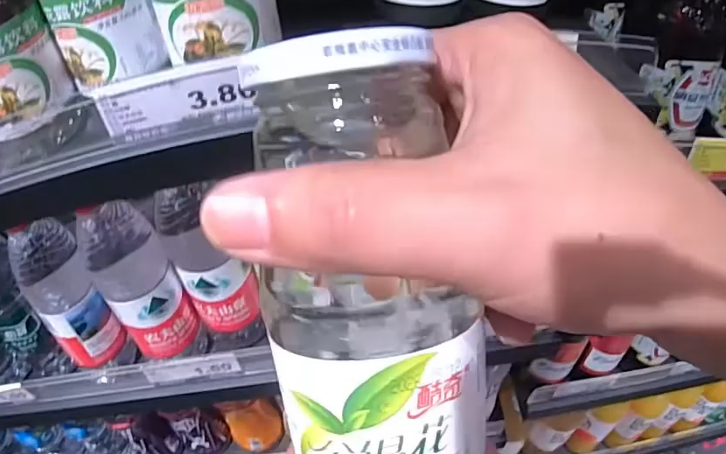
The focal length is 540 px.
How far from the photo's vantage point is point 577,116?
0.364ft

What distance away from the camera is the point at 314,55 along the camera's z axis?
0.364ft

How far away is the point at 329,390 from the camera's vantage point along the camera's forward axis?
129 mm

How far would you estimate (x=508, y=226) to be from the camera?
10.2 cm

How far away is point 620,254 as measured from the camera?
102mm

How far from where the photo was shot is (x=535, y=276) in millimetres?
105

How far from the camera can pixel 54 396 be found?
0.470m

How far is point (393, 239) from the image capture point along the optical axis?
4.06 inches
